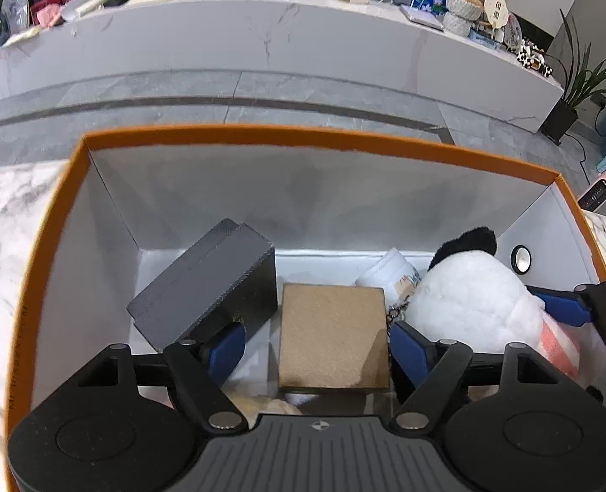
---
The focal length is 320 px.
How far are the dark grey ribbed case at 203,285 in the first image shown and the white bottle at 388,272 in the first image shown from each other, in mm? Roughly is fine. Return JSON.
{"answer_mm": 121}
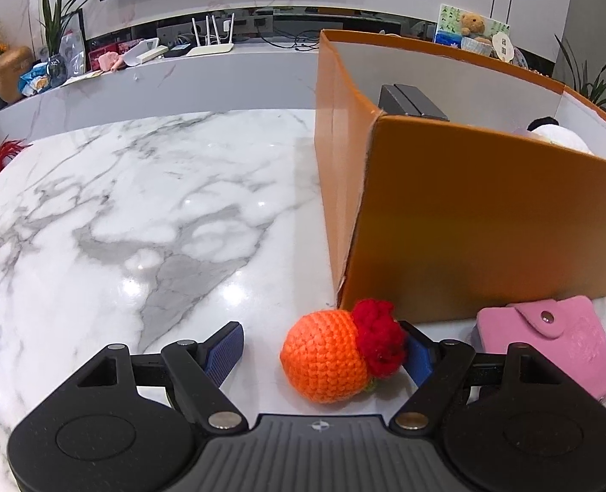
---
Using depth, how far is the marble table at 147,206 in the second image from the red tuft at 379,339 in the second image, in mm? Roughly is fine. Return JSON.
{"answer_mm": 216}
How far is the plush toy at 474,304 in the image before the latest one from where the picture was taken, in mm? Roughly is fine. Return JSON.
{"answer_mm": 138}
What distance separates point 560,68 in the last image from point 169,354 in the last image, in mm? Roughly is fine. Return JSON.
{"answer_mm": 2112}
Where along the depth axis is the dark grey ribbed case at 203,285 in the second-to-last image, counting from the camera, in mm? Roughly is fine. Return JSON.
{"answer_mm": 140}
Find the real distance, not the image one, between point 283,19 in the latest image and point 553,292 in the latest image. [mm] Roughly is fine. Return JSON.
{"answer_mm": 1567}
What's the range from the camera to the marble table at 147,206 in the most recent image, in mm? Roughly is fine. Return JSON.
{"answer_mm": 241}
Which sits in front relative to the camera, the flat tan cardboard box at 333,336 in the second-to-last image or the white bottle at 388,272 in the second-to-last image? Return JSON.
{"answer": "flat tan cardboard box"}
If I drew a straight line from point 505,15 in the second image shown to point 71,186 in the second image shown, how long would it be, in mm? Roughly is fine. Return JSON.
{"answer_mm": 1816}
